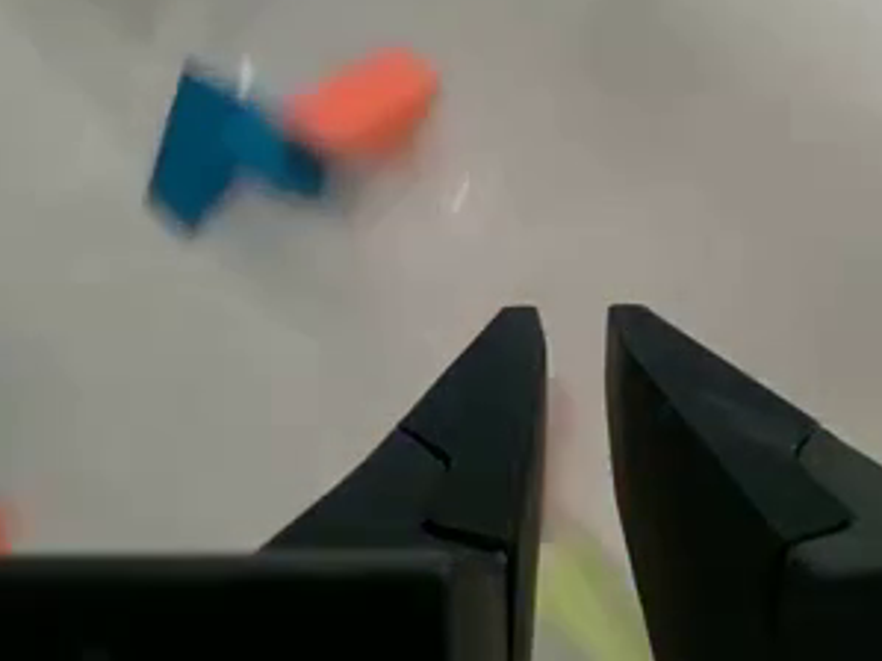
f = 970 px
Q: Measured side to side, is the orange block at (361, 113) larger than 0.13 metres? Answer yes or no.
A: no
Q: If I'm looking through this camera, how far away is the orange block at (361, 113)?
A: 0.333 metres
